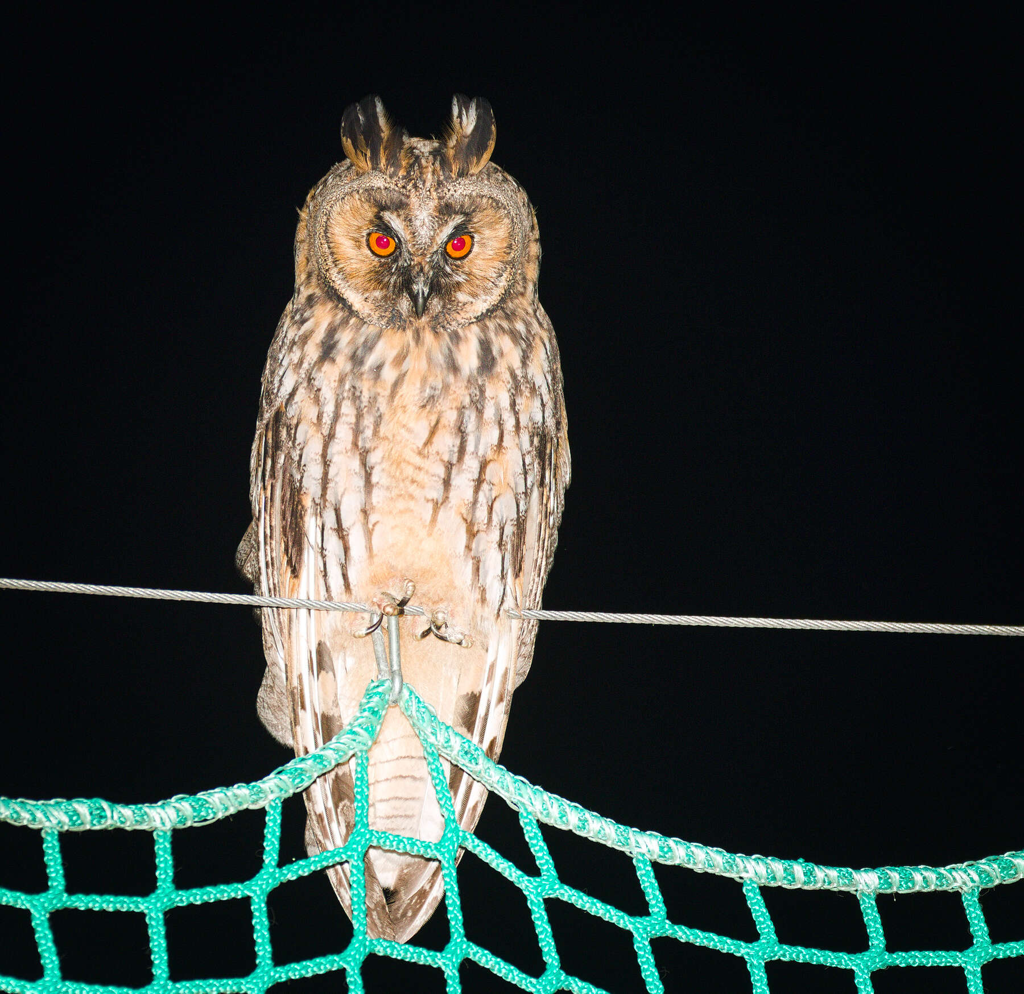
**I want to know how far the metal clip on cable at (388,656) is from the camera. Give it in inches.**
25.3in

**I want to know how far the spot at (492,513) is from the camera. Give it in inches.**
28.3in

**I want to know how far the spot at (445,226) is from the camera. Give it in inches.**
28.0in

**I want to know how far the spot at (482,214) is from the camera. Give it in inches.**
28.4in

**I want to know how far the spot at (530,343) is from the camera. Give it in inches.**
29.0in

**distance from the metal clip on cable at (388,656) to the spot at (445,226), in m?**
0.216m

